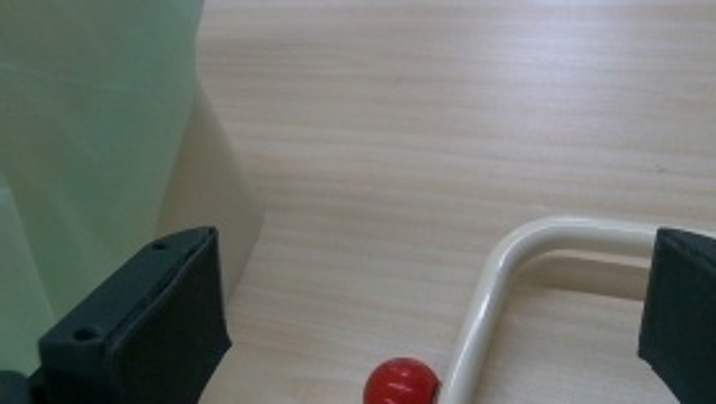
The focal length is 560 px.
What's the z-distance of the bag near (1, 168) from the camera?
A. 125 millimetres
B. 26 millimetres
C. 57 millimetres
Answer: A
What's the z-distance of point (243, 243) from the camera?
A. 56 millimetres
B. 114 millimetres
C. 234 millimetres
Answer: C
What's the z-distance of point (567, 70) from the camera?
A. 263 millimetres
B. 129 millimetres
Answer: A
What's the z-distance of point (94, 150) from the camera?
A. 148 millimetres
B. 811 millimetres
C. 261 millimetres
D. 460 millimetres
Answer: A
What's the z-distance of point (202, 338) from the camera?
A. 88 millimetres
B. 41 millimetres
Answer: A
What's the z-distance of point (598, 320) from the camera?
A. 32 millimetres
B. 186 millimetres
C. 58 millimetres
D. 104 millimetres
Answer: B
